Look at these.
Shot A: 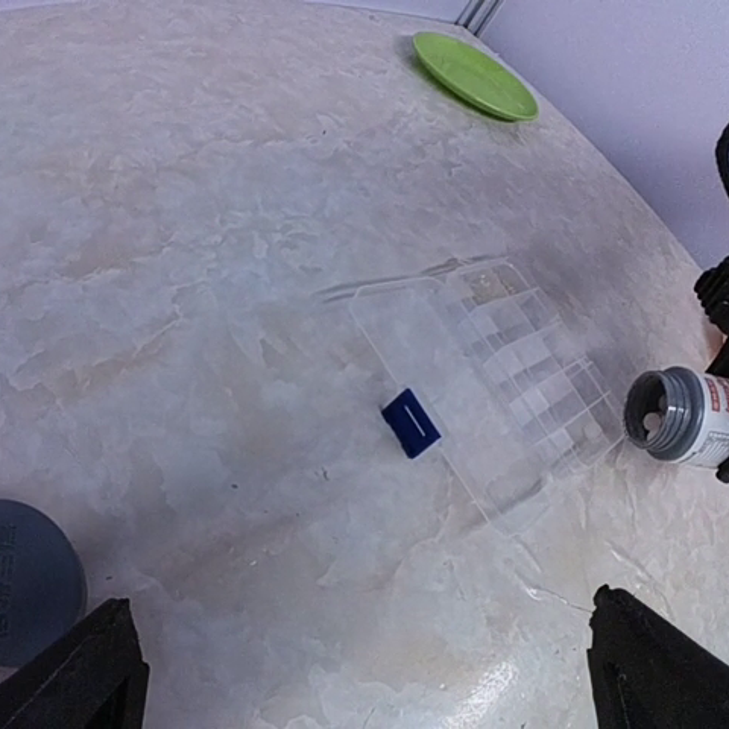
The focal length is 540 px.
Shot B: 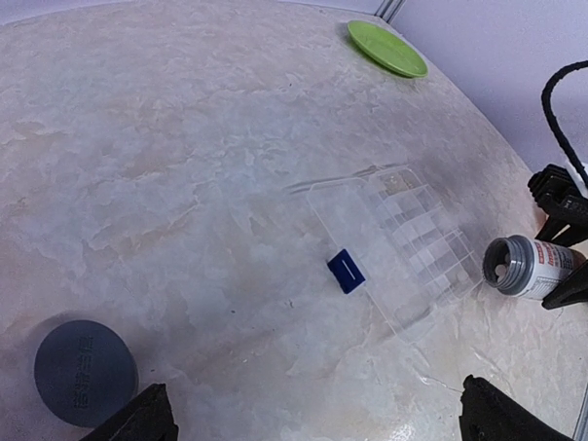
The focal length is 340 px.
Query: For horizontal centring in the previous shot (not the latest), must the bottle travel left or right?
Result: left
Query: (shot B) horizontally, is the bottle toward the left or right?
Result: right
